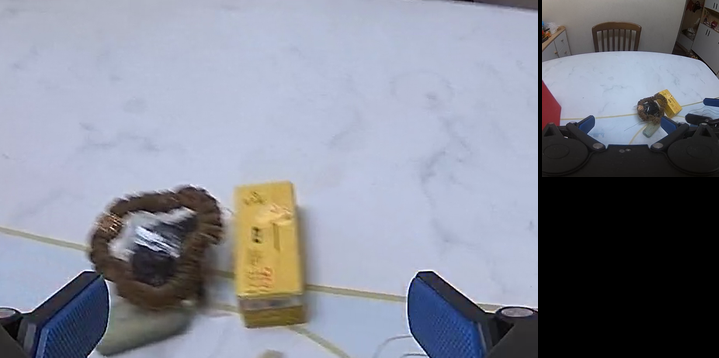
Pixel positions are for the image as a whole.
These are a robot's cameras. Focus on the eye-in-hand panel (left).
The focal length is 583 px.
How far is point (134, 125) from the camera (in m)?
0.41
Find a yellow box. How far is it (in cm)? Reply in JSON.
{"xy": [269, 254], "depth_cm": 27.4}
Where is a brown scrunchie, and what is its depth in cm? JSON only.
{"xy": [157, 250], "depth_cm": 28.7}
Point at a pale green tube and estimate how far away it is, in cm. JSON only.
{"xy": [141, 332], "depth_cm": 27.2}
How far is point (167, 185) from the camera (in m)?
0.36
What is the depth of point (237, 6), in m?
0.51
